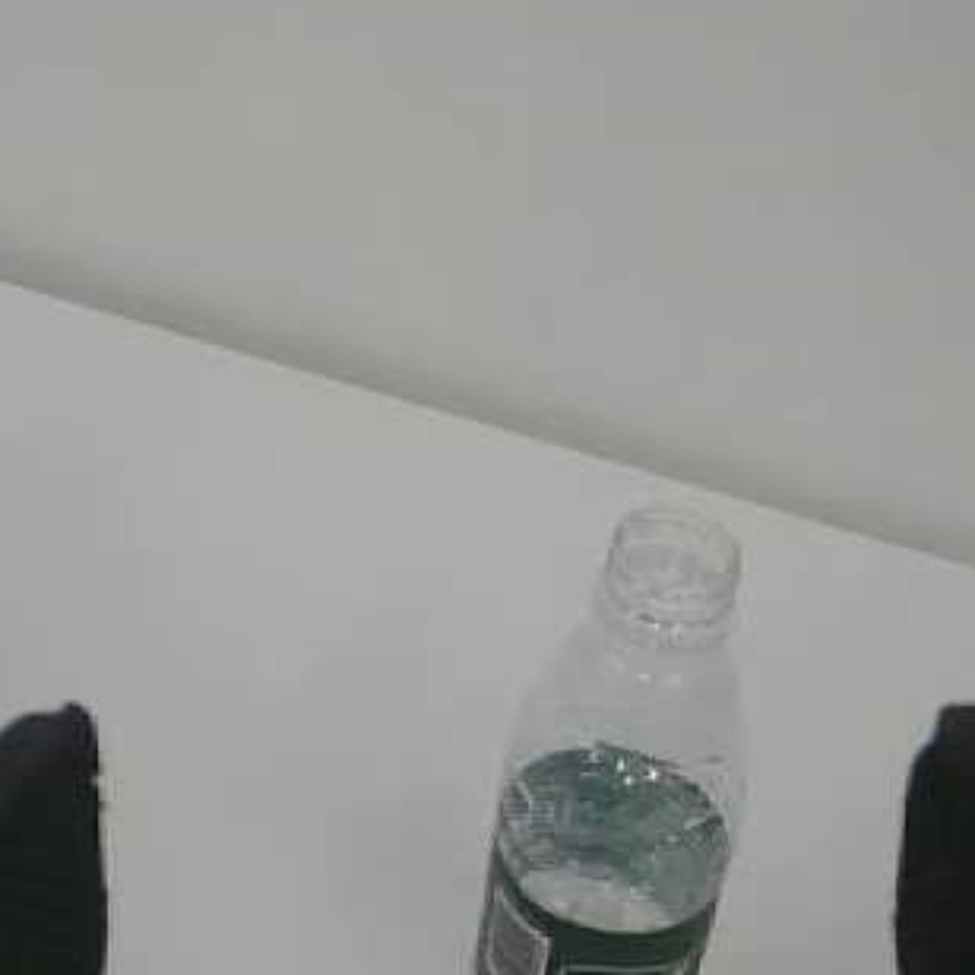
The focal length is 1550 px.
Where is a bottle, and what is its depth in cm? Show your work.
Location: (618, 811)
Edge pixels: (503, 784), (734, 842)
Span in pixels = sqrt((734 - 503)^2 + (842 - 784)^2) = 238 px
Actual span ≈ 5.7 cm
Distance from the camera = focal length * actual span / span in pixels = 1550 * 5.7 / 238 = 37.1 cm
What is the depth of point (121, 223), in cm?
73.0
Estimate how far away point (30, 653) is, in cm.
53.7
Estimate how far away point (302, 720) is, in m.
0.528
